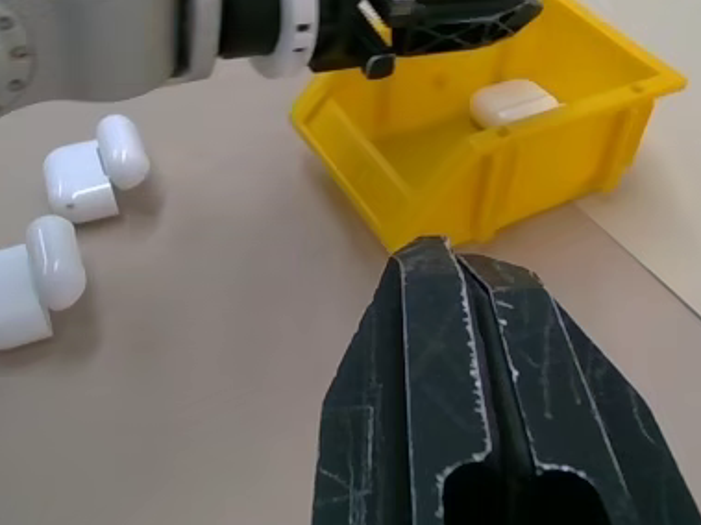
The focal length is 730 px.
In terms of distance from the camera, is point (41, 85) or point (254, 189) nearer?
point (41, 85)

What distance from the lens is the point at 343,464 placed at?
6.2cm

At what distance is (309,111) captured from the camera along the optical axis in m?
0.379

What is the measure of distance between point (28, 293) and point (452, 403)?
0.983 feet

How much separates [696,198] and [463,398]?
1.370ft

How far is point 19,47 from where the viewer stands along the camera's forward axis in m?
0.228

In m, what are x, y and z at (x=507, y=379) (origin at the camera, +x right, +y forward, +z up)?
(0.014, 0.066, -0.011)

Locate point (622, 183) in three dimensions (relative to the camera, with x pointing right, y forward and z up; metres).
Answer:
(0.162, 0.425, 0.047)

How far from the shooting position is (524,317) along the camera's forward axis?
72 mm

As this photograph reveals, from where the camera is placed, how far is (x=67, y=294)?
1.049 ft

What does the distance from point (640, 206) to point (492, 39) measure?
6.47 inches

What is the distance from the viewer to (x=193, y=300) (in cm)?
34.5

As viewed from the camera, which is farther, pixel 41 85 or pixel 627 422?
pixel 41 85

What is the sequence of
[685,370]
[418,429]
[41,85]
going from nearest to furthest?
[418,429], [41,85], [685,370]

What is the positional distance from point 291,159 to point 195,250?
8.3 centimetres

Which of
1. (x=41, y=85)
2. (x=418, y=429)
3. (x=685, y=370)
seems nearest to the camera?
(x=418, y=429)

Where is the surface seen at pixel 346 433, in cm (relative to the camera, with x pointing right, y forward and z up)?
(0.0, 6.4, -1.5)

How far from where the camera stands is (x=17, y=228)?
0.364m

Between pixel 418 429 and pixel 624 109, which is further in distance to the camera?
pixel 624 109

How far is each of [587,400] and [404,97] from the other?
353mm

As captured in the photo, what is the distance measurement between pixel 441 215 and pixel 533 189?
6.4 cm

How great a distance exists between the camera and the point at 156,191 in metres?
0.390

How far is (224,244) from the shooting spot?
14.51 inches
